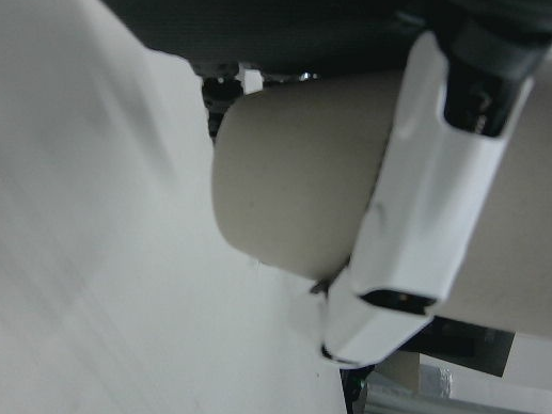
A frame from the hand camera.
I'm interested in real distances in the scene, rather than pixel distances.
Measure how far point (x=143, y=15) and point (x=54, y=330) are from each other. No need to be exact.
8 inches
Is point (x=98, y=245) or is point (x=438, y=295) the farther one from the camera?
point (x=98, y=245)
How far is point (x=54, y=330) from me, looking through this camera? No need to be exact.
10 inches
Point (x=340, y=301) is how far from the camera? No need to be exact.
4 inches
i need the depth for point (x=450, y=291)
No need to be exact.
4 inches
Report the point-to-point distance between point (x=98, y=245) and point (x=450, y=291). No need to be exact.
9 inches
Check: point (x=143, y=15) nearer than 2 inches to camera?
no
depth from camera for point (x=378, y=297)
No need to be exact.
4 inches
